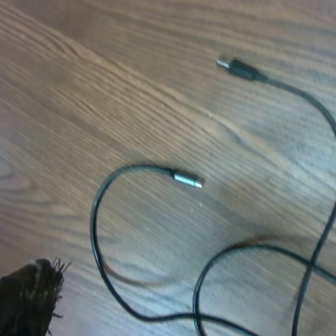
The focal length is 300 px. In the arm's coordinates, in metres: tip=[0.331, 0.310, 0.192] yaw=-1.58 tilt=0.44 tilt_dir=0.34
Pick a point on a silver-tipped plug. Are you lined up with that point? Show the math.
Silver-tipped plug: pixel (188, 179)
Spot straight below the gripper: (245, 199)
Gap right in the picture: about -0.055 m
Gap up in the picture: about 0.018 m
Picture right, in the arm's axes = (cos(yaw), sin(yaw)) = (cos(-1.58), sin(-1.58)) = (-0.009, -1.000)
Picture up, in the arm's axes = (-sin(yaw), cos(yaw)) = (1.000, -0.009)
Move = gap right * picture right + gap up * picture up = -0.055 * (-0.009, -1.000) + 0.018 * (1.000, -0.009) = (0.018, 0.055) m
New position = tip + move = (0.331, 0.310) + (0.018, 0.055) = (0.349, 0.365) m
Length of the move = sqrt(0.018^2 + 0.055^2) = 0.058 m
Lined up (within 0.02 m)? 0.058 >= 0.02, so no
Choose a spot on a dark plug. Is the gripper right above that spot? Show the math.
Dark plug: pixel (236, 68)
Spot straight below the gripper: (245, 199)
Gap right in the picture: about -0.009 m
Gap up in the picture: about 0.125 m
Picture right, in the arm's axes = (cos(yaw), sin(yaw)) = (cos(-1.58), sin(-1.58)) = (-0.009, -1.000)
Picture up, in the arm's axes = (-sin(yaw), cos(yaw)) = (1.000, -0.009)
Move = gap right * picture right + gap up * picture up = -0.009 * (-0.009, -1.000) + 0.125 * (1.000, -0.009) = (0.125, 0.008) m
New position = tip + move = (0.331, 0.310) + (0.125, 0.008) = (0.456, 0.318) m
Length of the move = sqrt(0.125^2 + 0.008^2) = 0.125 m
Lined up (within 0.02 m)? 0.125 >= 0.02, so no
